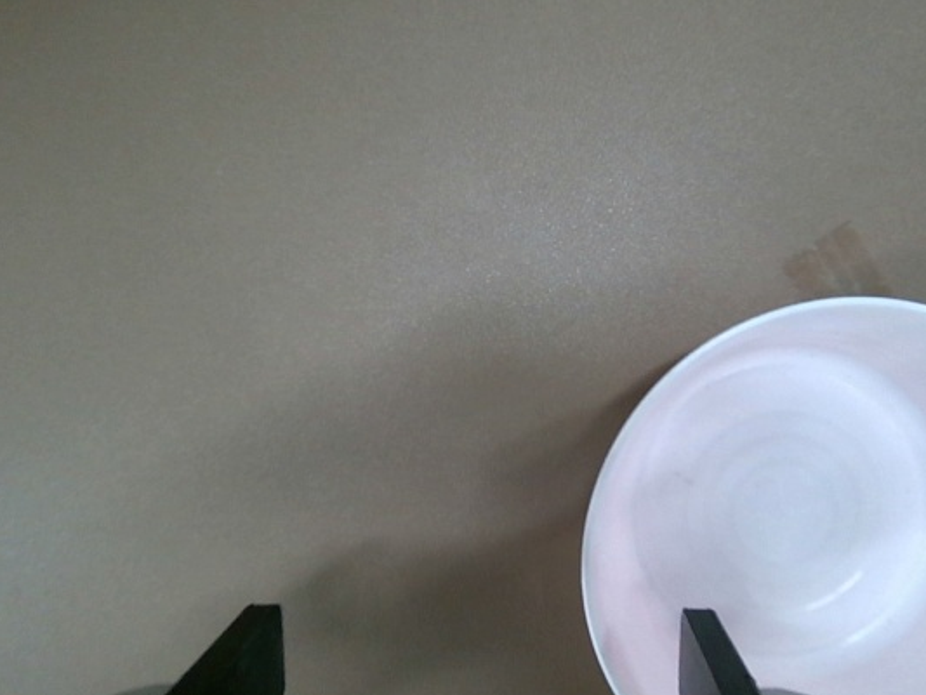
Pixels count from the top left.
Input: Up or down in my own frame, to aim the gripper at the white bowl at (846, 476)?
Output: up
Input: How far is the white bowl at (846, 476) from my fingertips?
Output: approx 4.1 in
